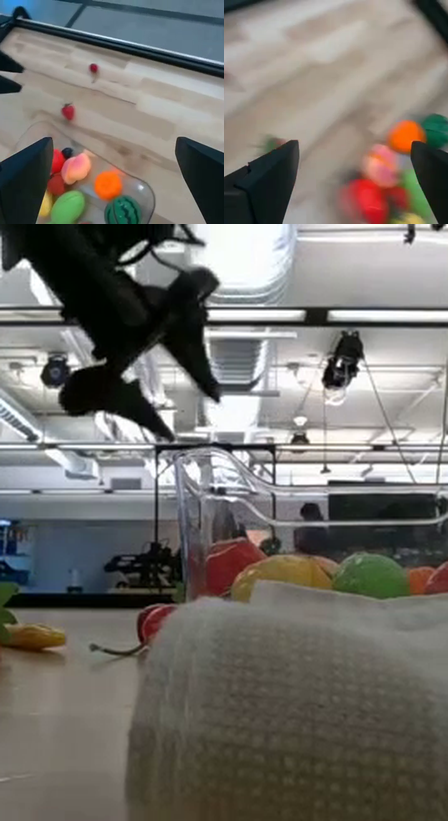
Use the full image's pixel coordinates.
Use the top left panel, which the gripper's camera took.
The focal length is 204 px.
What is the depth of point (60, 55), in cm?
59.3
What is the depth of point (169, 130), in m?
0.421
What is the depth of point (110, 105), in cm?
47.9
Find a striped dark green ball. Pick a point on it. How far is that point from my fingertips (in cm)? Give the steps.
Where the fingertips would meet: at (120, 145), depth ≈ 10.9 cm
Striped dark green ball: at (122, 210), depth ≈ 32.0 cm
Forward = object depth - fingertip depth = 32.0 - 10.9 = 21.1 cm
Right of the fingertips ≈ 2.3 cm
Down from the fingertips ≈ 13.8 cm
Total distance = sqrt(forward^2 + right^2 + down^2) = sqrt(21.1^2 + 2.3^2 + 13.8^2) = 25.3 cm
